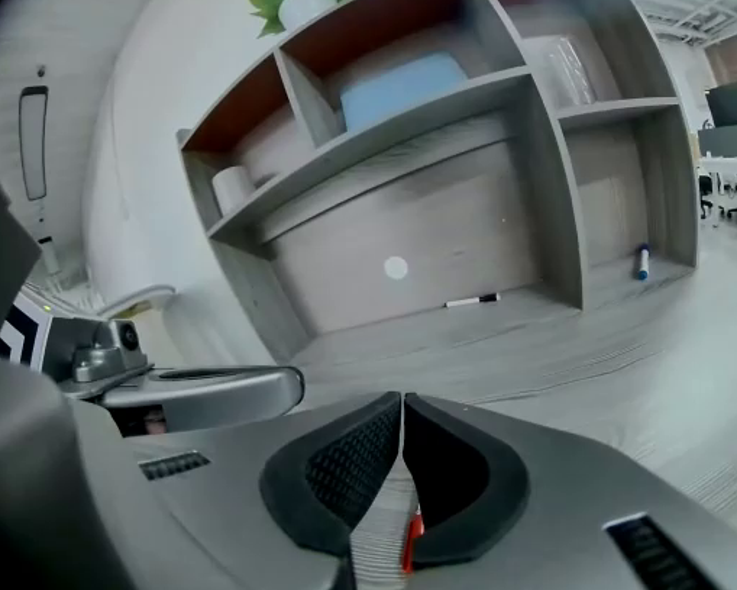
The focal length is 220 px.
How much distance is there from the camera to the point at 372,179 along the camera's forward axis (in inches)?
14.54

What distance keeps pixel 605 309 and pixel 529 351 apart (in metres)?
0.140

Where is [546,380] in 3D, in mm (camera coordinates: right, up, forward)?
(187, -96, 181)

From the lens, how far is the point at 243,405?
10.6 centimetres

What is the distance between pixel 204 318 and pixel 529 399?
1.064 metres

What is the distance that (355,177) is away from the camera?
377 mm

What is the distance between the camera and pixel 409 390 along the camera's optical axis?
0.897 ft

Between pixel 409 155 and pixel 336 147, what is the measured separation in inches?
5.44

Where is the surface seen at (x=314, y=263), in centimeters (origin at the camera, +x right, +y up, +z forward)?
(-12.6, 7.3, 50.8)

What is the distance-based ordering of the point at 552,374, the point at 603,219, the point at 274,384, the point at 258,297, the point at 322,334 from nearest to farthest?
the point at 274,384 → the point at 552,374 → the point at 603,219 → the point at 258,297 → the point at 322,334

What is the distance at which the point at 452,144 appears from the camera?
0.297 metres

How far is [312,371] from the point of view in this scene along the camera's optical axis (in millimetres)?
428

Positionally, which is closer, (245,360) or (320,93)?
(320,93)

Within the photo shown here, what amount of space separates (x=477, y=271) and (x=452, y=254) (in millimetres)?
60

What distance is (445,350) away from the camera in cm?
31.5

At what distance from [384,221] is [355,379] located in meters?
0.295

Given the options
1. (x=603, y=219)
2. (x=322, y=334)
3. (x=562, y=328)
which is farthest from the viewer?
(x=322, y=334)

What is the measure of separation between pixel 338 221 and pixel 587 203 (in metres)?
0.492

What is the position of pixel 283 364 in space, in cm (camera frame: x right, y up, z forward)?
(-20.5, -16.5, 50.6)

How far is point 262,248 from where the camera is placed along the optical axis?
1.742ft

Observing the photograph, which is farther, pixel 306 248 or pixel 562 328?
pixel 306 248

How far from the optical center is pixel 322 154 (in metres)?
0.268

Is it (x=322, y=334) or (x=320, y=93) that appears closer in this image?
(x=320, y=93)
